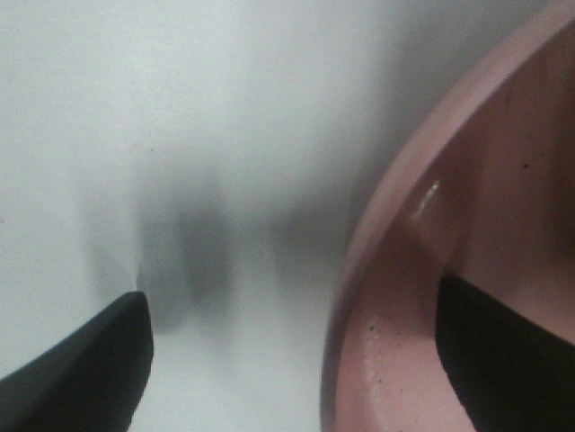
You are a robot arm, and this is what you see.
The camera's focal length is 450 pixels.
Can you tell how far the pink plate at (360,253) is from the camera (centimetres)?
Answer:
11.3 cm
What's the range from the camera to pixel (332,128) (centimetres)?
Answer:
10.9 cm
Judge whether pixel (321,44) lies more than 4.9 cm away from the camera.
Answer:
yep
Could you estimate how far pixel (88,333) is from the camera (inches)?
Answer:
3.6 in
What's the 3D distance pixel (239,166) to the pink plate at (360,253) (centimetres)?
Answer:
3.7 cm
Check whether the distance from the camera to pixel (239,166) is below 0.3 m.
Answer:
yep
